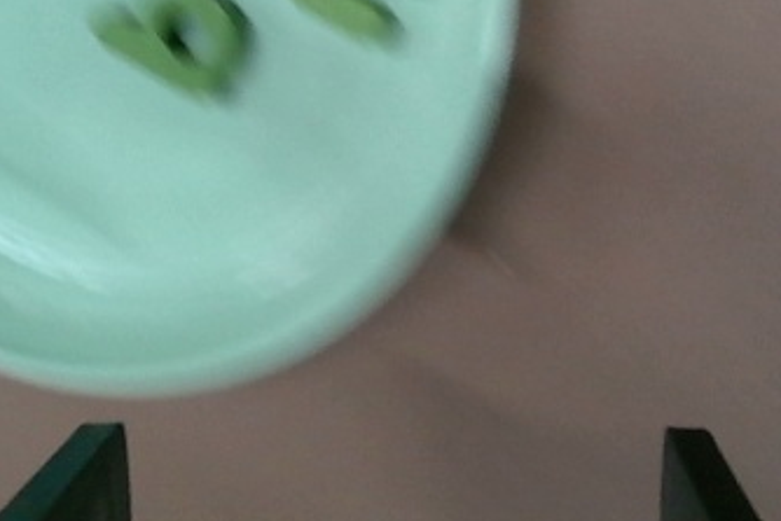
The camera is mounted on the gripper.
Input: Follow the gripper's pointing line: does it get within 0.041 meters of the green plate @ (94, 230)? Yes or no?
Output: no
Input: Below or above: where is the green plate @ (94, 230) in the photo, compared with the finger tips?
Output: above
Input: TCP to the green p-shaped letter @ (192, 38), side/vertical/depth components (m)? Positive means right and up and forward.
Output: [-0.050, 0.081, 0.055]
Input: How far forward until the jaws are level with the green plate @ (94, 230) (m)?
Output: 0.065
